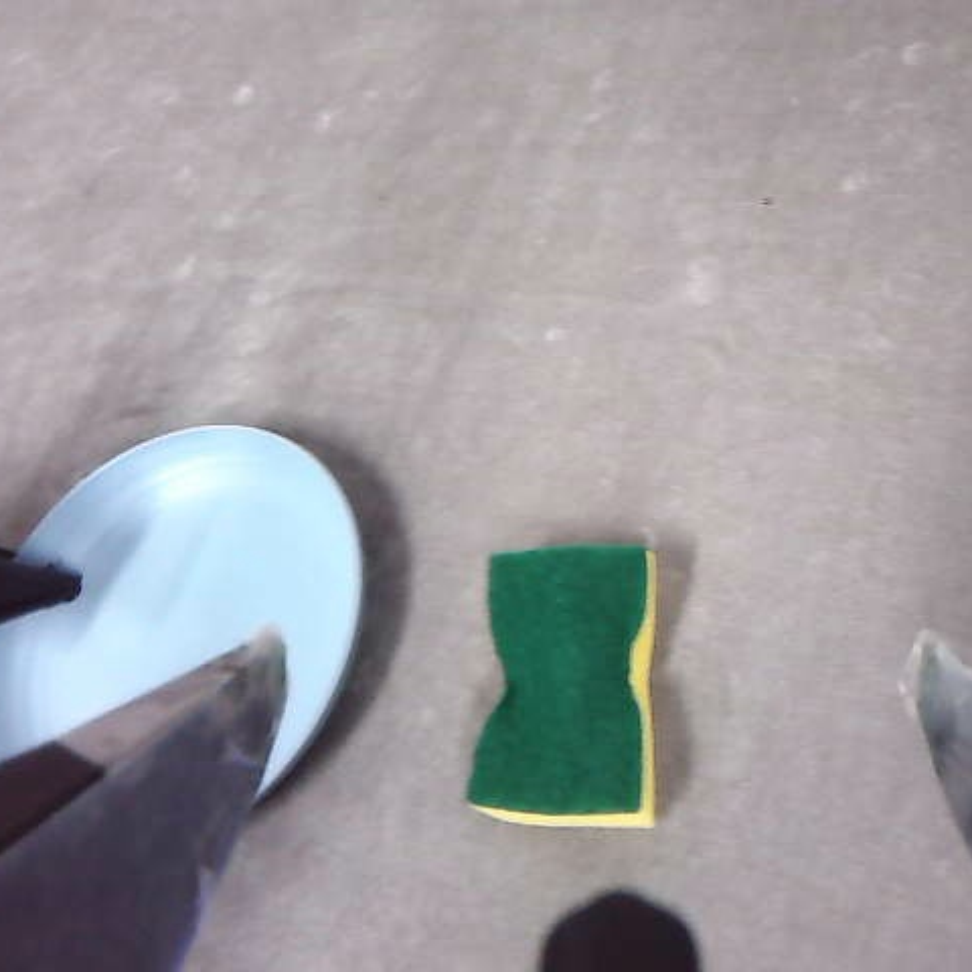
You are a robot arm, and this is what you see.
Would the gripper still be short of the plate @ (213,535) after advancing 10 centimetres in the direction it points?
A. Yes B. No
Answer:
A
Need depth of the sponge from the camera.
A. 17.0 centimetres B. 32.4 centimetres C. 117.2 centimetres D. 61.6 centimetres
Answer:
B
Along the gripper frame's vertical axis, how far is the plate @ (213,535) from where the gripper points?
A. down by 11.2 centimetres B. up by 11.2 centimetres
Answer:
A
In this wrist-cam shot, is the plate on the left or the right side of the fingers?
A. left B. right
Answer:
A
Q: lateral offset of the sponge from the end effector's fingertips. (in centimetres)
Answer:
left by 1.4 centimetres
